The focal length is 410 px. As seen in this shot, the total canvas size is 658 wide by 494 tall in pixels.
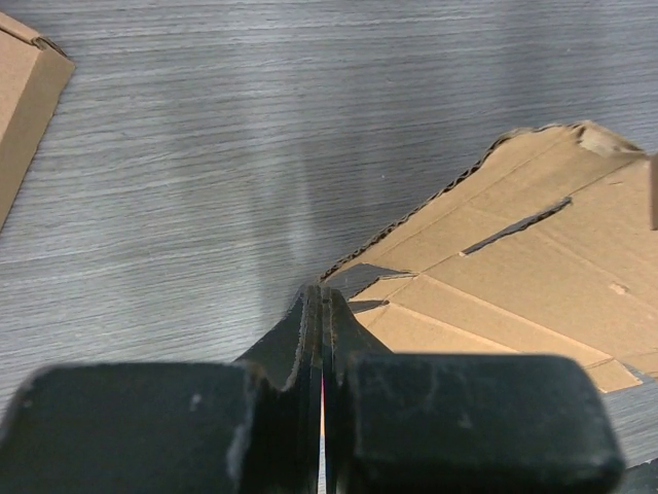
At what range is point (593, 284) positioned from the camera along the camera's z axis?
5.84 inches

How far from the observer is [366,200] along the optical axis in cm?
22.4

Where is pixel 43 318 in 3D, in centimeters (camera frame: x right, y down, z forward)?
(-13.7, 3.3, 19.1)

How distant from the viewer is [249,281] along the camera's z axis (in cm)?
21.4

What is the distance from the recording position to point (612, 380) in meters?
0.214

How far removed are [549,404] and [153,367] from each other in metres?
0.032

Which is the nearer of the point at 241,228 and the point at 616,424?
the point at 241,228

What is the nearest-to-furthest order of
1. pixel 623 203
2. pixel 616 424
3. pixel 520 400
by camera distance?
pixel 520 400
pixel 623 203
pixel 616 424

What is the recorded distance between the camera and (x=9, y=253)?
0.601 ft

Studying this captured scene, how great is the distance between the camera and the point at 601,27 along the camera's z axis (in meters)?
0.244

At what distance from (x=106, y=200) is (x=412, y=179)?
15.8 centimetres

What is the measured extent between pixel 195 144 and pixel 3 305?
0.116 m

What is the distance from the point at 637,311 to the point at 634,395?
0.661 ft

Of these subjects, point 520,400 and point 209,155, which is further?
point 209,155

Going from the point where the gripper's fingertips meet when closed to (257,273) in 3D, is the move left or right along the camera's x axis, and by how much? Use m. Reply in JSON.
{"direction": "left", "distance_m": 0.035}

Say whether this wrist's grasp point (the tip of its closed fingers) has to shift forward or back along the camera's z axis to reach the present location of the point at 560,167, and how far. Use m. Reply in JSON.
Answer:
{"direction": "back", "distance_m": 0.054}

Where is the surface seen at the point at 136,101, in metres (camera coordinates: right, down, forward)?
(-0.090, -0.069, 0.186)

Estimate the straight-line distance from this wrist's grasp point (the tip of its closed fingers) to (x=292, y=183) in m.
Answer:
0.083

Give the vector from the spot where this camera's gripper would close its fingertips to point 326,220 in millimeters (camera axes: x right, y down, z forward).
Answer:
(1, -34, 70)

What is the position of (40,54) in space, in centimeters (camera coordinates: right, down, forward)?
(-11.0, -7.4, 15.2)

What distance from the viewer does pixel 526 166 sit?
95 millimetres

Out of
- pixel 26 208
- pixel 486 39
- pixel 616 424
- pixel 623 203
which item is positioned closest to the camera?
pixel 623 203

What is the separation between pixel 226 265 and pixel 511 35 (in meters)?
0.206

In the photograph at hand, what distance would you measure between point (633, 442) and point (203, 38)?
0.410 meters

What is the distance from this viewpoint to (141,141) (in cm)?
19.0

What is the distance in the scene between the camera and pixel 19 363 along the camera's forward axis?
7.55 inches

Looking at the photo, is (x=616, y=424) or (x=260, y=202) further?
(x=616, y=424)
